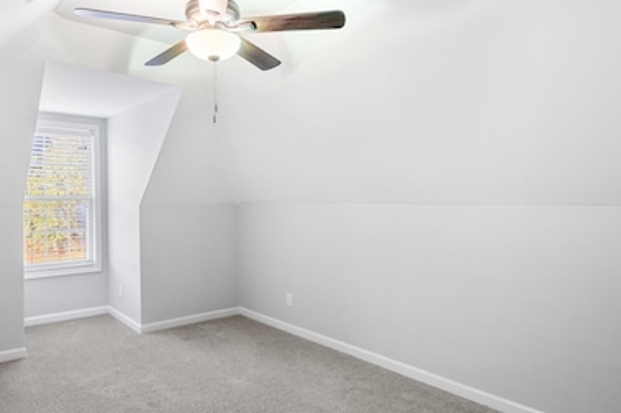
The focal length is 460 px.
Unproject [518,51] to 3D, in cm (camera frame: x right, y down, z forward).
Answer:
(97, -74, 227)

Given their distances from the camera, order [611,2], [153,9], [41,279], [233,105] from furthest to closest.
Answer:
[41,279]
[233,105]
[153,9]
[611,2]

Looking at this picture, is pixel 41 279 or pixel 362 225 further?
pixel 41 279

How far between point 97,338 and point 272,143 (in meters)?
2.47

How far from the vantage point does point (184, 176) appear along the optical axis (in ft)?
14.3

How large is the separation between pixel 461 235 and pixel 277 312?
2.15 meters

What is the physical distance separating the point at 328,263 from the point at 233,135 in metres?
1.43

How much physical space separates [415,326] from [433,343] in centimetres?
16

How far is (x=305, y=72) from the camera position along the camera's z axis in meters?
3.10

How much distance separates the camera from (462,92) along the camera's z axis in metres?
2.57

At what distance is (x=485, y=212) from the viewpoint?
10.2 feet

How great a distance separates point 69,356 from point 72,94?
227 cm

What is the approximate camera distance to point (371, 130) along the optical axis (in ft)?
10.4

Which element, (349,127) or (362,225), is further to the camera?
(362,225)

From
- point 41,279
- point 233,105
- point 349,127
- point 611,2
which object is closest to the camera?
point 611,2

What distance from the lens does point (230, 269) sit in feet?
16.6

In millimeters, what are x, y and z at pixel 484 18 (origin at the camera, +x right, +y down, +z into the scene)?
(809, -900, 2248)

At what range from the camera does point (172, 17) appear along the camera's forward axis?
2.83 metres

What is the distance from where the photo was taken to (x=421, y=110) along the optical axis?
2.80m

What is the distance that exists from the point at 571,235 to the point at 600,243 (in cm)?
14

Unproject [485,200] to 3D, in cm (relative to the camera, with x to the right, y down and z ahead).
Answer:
(107, -5, 306)

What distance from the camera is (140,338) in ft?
13.9
